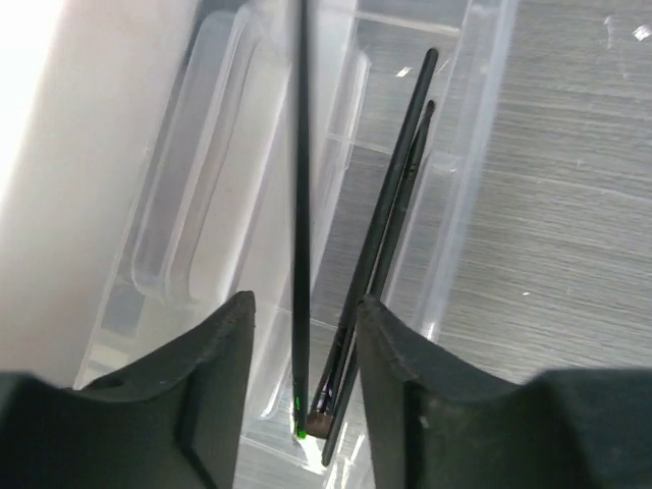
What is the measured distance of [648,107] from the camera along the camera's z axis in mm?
249

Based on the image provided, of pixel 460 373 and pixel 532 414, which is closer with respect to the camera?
pixel 532 414

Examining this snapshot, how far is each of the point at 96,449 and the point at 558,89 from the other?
11.33 inches

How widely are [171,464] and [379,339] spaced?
0.055 meters

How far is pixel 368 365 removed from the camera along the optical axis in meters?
0.109

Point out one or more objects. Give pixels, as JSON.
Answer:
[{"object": "clear plastic drawer", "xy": [180, 214]}]

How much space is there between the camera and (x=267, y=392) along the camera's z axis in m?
0.265

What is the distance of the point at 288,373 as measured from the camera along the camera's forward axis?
0.265m

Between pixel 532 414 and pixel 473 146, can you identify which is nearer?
pixel 532 414

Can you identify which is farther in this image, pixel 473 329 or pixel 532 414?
pixel 473 329

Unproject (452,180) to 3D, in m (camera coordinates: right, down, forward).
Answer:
(0.074, -0.037, 0.262)

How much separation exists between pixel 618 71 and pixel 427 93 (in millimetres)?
106

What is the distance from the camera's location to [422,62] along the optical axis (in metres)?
0.273

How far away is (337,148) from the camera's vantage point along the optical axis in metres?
0.274

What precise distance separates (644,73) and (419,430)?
27.9 cm

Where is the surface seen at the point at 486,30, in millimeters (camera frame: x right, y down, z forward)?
(97, -129, 268)

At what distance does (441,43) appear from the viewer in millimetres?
272

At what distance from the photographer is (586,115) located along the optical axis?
0.254 meters
